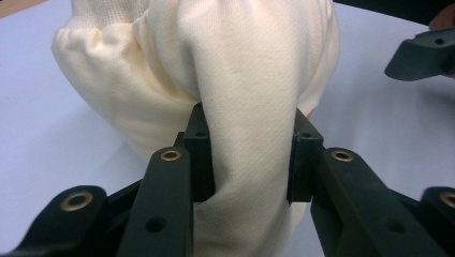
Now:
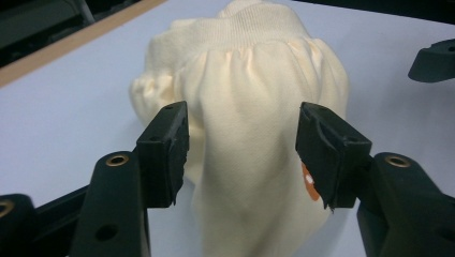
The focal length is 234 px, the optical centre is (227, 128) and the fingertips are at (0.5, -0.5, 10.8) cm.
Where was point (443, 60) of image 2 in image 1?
[428, 54]
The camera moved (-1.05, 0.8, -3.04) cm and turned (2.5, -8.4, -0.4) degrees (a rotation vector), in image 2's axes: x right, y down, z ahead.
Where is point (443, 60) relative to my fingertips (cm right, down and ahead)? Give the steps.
Same point in image 1: (428, 54)
Lens distortion: small
With the camera's turn undone = (428, 54) rotated by (-2.5, 8.4, 0.4) degrees = (494, 56)
Shift in x = 494 - 443 = 51 px
Pixels from centre = 494 - 227 = 267 px
Depth = (focal length * move right - pixels from centre * move ahead) / shift = (234 * (-1.05) - 267 * (-3.04)) / 51 = (-245.7 - (-811.68)) / 51 = 565.98 / 51 = 11.1 cm
Right of the camera ~ 10.4 cm
Down from the camera ~ -3.3 cm
Offset = (right, down, depth) - fingertips = (10.4, -3.3, 11.1) - (0.5, -0.5, 10.8) = (9.9, -2.8, 0.3) cm
Between the fingers? no
